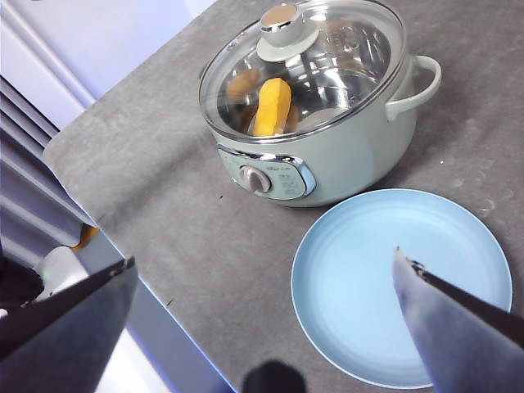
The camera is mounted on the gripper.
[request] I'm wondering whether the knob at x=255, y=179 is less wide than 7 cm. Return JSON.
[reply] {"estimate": true}
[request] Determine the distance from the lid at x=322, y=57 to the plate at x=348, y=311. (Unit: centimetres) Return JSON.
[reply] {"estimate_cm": 32.2}
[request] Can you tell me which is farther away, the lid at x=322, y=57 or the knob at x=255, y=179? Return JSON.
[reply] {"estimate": "lid"}
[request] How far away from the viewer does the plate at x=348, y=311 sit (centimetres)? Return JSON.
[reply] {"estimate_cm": 36.8}
